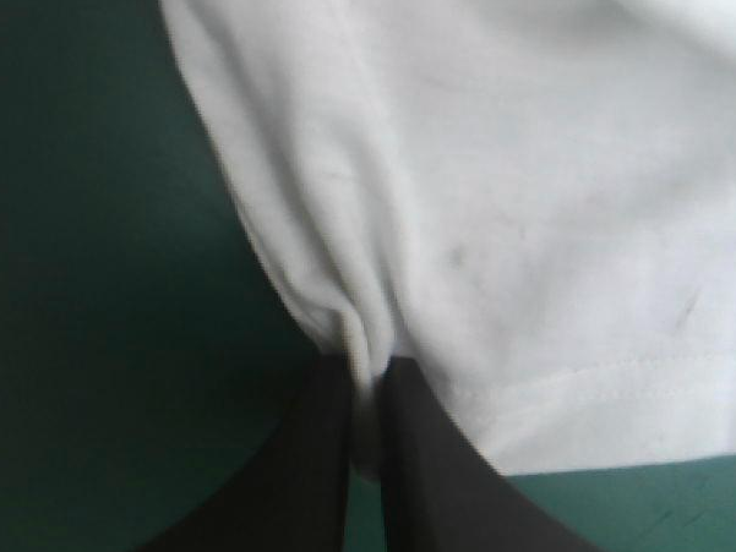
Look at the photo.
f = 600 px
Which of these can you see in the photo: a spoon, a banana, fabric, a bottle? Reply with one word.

Fabric

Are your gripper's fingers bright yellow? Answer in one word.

No

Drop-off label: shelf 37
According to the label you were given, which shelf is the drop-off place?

The drop-off place is shelf 37.

Distance of pixel x=15, y=157 from the lens? (in centimeters)

9.6 cm

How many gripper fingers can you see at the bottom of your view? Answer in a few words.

Two gripper fingers

